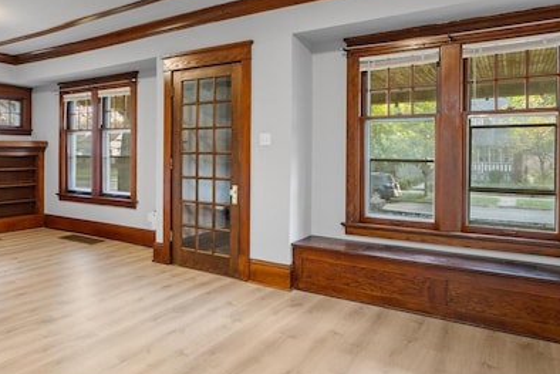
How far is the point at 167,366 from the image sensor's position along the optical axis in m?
2.68

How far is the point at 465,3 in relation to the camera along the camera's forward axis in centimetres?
324

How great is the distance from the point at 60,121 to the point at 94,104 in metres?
0.86

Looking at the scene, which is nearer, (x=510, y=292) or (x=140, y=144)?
(x=510, y=292)

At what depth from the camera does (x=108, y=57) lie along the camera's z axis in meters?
5.25

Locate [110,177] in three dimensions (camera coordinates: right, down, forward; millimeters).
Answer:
(-2480, -151, 6234)

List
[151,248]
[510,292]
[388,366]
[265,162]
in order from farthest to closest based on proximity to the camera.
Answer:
1. [151,248]
2. [265,162]
3. [510,292]
4. [388,366]

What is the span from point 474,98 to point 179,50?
291cm

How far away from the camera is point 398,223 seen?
4088mm

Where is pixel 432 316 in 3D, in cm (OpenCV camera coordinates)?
(116, 98, 361)

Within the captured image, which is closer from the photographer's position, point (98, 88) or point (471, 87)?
point (471, 87)

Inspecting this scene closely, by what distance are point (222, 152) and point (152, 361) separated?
7.40 ft

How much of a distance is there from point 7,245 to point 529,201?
589 centimetres

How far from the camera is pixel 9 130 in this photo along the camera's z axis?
6611 mm

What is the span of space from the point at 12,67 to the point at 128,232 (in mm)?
3204

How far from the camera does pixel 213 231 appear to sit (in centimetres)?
460

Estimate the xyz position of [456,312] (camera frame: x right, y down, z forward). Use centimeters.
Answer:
(130, 92, 352)

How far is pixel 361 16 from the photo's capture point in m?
3.59

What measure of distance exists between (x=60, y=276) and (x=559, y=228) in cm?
438

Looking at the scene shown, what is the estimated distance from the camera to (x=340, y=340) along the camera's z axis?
10.3ft

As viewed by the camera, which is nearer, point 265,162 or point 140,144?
point 265,162

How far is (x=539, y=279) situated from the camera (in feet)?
10.6

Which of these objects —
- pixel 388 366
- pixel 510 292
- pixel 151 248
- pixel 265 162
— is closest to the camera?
pixel 388 366
